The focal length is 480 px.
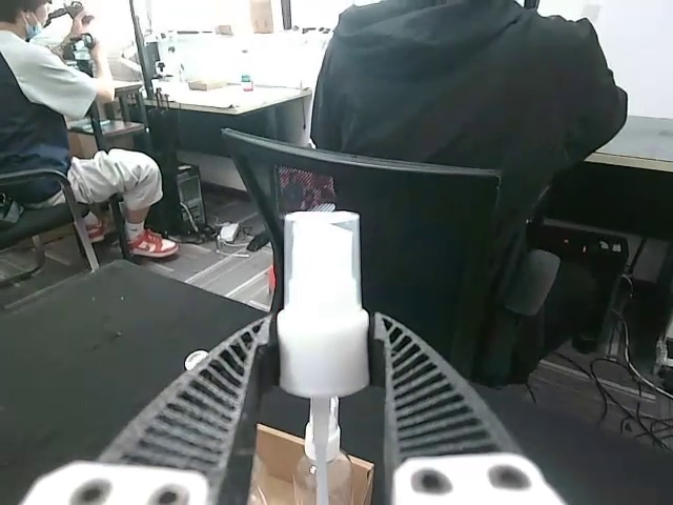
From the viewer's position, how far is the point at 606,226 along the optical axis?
1564 mm

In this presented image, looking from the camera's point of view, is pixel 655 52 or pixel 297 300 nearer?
pixel 297 300

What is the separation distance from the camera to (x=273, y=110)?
249.8 cm

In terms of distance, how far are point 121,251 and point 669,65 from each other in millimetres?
2240

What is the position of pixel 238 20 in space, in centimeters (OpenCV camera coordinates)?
(-49.3, -121.0, 255.3)

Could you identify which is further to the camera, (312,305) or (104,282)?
(104,282)

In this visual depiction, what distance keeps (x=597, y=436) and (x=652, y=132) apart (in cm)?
130.9

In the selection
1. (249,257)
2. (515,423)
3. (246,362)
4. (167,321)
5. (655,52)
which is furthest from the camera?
(249,257)

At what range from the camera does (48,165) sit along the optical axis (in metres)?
1.747

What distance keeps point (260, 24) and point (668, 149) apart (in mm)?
1938

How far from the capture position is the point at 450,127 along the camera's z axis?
63.1cm

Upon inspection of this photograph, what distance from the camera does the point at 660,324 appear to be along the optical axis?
5.331 feet

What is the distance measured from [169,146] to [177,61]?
649 mm

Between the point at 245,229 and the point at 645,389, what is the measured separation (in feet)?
6.116

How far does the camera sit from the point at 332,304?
4.81 inches

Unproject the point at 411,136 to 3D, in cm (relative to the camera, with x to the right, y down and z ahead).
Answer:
(11.1, -15.3, 65.5)

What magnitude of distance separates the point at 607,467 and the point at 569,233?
3.992 ft

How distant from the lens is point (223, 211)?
108.65 inches

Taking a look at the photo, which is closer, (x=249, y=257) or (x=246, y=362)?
(x=246, y=362)

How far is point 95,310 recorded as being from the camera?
62.1cm

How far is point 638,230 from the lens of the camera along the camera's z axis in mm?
1533

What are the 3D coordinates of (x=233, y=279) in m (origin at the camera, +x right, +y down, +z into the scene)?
(-0.427, 0.141, 2.102)

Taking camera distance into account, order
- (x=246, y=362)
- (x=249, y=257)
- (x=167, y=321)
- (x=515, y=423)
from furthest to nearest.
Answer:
1. (x=249, y=257)
2. (x=167, y=321)
3. (x=515, y=423)
4. (x=246, y=362)
